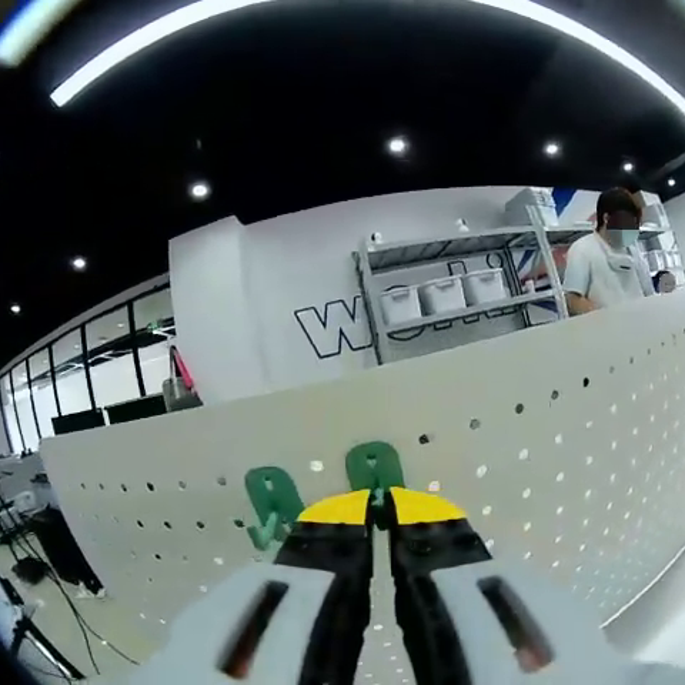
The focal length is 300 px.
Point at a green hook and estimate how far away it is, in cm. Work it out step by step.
Position in the image: (373, 465)
Endpoints: (348, 480), (400, 467)
Size in the image = √((400 - 348)² + (480 - 467)²) = 54 px
Real size ≈ 2.5 cm
Depth = focal length · real size / size in the image = 300 · 2.5 / 54 = 13.9 cm
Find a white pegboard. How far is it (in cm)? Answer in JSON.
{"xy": [582, 471], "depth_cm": 14.3}
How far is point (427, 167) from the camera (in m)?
2.611
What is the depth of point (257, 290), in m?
2.480
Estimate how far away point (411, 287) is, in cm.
206.1
